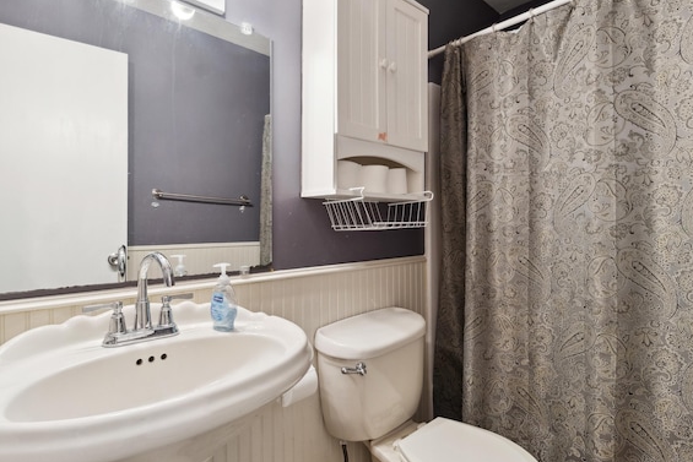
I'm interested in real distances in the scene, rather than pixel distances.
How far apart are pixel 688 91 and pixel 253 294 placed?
1468mm

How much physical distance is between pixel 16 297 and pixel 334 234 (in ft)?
2.99

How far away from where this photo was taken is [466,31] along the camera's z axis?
1.97 m

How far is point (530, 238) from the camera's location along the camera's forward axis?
143 centimetres

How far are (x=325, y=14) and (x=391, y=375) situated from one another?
4.04 ft

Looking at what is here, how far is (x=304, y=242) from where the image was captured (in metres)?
1.29

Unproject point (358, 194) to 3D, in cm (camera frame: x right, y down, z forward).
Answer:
(4, -12, 120)

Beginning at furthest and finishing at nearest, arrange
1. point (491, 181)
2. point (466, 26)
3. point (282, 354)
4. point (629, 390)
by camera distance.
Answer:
point (466, 26) → point (491, 181) → point (629, 390) → point (282, 354)

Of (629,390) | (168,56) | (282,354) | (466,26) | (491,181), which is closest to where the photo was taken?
(282,354)

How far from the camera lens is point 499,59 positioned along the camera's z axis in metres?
1.49

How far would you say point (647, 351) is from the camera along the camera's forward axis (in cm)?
118

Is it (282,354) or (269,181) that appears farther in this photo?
(269,181)

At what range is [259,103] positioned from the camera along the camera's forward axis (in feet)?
3.86

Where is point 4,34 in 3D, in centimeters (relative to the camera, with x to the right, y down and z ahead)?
(-74, -43, 79)

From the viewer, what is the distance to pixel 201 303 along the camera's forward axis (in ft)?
3.36

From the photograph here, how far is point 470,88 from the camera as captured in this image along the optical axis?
1.58 metres

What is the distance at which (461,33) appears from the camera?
1.94 meters

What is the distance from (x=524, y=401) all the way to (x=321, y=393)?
0.81 m

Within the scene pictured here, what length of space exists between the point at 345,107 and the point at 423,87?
44 cm

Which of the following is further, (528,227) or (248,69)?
(528,227)

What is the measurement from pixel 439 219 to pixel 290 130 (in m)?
0.87

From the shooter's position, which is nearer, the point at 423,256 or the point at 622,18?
the point at 622,18

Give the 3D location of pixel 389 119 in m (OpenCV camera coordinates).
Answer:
(0.15, -0.40, 1.31)
